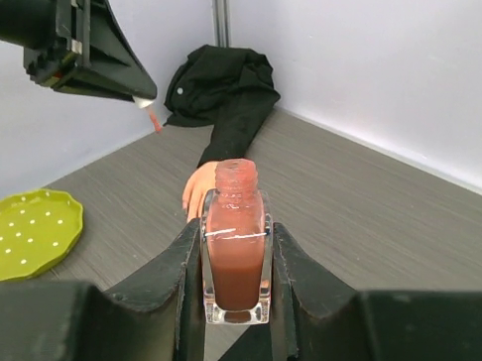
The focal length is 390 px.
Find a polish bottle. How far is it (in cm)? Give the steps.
Location: (236, 220)
Edge pixels: (236, 160), (236, 322)
Apparent size = 322 − 160 = 162 px
True size ≈ 4.8 cm
Depth = focal length × true size / apparent size = 390 × 4.8 / 162 = 11.6 cm
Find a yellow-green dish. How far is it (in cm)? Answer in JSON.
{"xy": [18, 238], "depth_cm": 60.5}
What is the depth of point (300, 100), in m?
0.910
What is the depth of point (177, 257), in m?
0.103
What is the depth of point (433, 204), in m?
0.650
